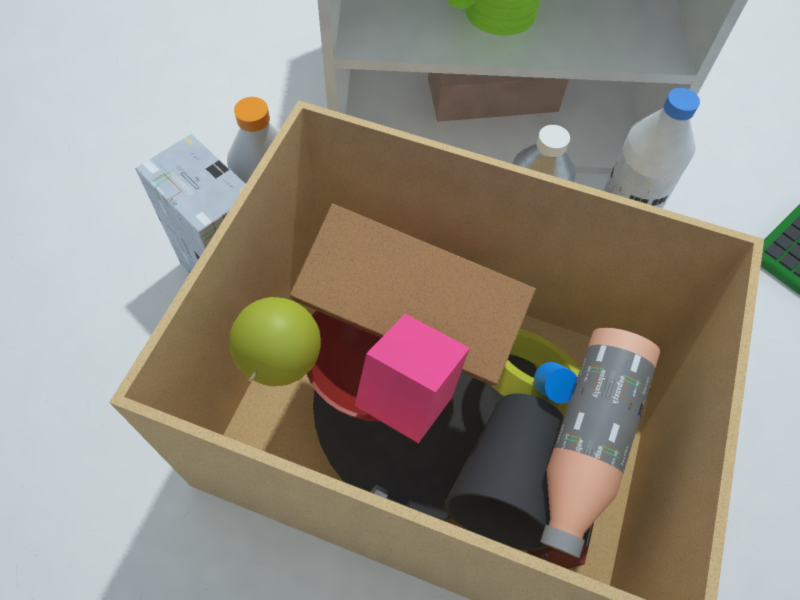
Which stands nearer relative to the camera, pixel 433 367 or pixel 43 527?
pixel 433 367

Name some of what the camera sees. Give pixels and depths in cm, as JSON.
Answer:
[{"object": "box", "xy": [414, 284], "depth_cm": 53.4}, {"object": "block", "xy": [410, 376], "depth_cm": 46.4}]

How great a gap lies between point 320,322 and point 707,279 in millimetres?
335

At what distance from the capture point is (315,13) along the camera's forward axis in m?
0.981

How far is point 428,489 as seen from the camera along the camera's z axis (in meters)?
0.634

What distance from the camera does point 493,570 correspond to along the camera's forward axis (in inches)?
17.95

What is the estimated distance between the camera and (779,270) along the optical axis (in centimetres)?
76.5

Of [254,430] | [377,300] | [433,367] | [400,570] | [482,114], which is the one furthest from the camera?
[482,114]

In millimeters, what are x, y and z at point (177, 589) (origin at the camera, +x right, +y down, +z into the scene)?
(-197, 256, 599)

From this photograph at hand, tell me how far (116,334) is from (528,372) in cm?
43.5

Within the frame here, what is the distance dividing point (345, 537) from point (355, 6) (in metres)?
0.553

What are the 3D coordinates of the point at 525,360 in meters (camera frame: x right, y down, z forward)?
(0.128, 0.062, 0.694)

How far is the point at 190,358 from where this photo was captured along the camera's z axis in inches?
21.10

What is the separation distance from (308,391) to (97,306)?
255mm

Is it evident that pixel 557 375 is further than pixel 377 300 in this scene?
Yes

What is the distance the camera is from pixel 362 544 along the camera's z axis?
563mm

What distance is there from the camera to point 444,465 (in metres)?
0.652

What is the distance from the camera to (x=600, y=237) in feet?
1.933
